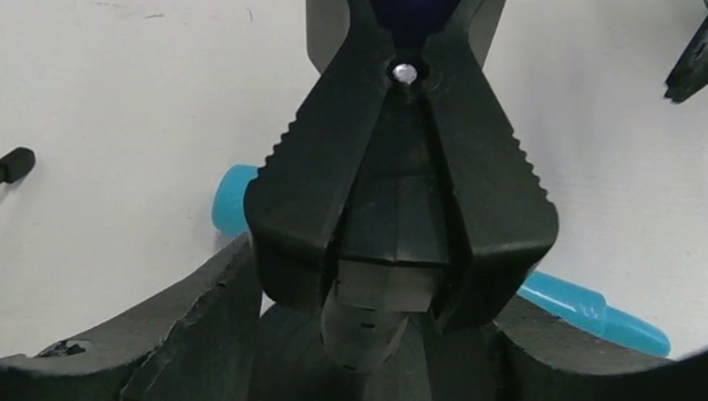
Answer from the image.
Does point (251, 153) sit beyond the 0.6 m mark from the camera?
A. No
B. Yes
A
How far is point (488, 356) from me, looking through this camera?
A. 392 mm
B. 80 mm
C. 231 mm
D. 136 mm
B
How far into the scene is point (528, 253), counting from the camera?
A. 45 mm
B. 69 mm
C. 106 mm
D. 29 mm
B
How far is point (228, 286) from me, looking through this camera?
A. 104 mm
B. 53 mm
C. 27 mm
A
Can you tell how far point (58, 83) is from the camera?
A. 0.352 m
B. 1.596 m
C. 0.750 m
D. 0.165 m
A
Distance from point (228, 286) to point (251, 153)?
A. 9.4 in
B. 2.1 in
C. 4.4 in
A
